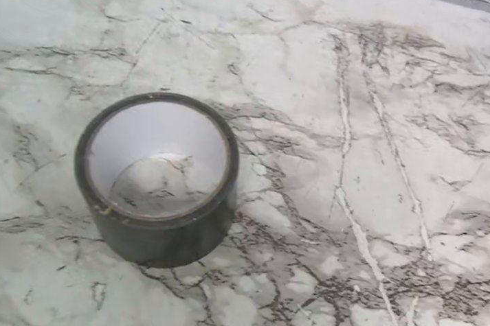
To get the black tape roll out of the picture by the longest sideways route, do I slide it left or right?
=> right
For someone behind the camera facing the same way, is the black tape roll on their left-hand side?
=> yes
